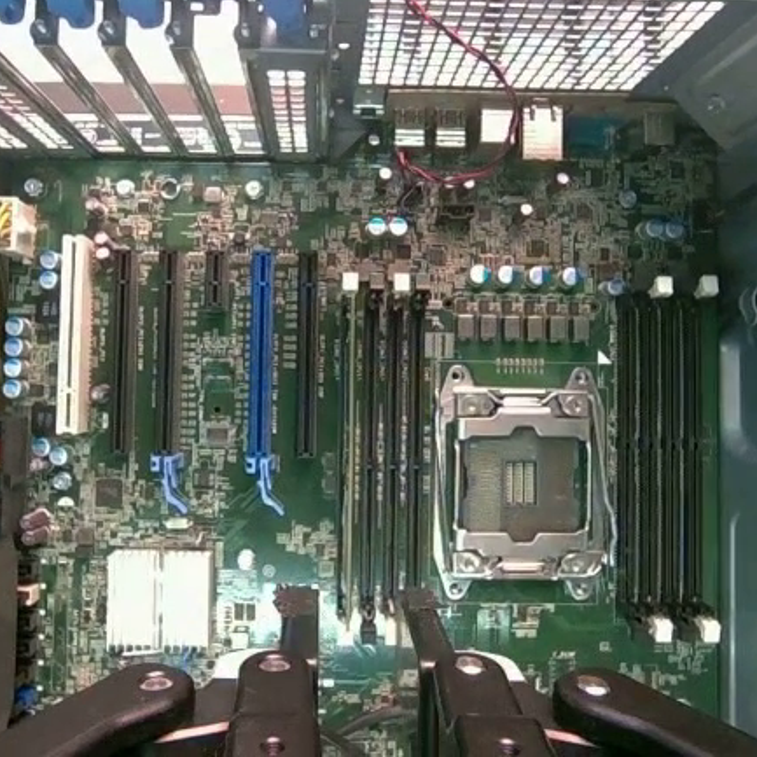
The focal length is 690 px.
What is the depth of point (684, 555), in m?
0.306
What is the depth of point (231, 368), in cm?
31.1
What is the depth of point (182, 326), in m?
0.311
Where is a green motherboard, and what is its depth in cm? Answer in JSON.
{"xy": [399, 285], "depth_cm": 29.4}
